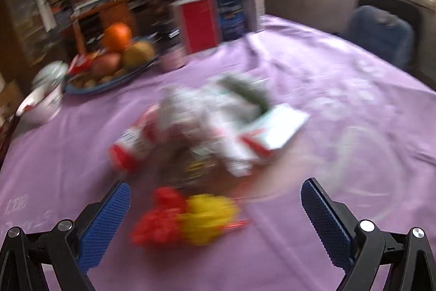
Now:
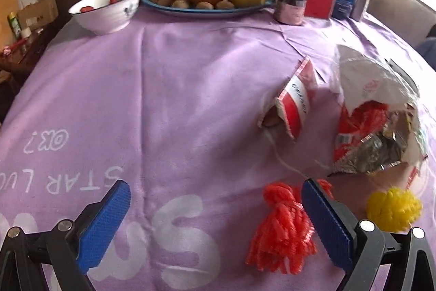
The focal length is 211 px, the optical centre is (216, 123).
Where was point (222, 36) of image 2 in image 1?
[112, 105]
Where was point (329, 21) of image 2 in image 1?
[217, 48]
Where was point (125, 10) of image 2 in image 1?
[52, 101]
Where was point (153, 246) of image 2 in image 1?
hidden
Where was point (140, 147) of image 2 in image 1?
[59, 197]
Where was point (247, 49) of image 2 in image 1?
[126, 110]
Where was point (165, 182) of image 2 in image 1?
[68, 214]
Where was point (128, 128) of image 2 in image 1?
[54, 187]
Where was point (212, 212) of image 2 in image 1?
hidden
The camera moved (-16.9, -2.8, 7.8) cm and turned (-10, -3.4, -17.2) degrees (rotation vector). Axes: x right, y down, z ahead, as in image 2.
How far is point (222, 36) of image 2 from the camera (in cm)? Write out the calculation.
In image 1: (112, 105)
Lens distortion: too large to triangulate
Depth ≈ 32.0 cm
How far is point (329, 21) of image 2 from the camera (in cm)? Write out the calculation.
In image 1: (217, 48)
Lens distortion: too large to triangulate
Depth ≈ 42.4 cm
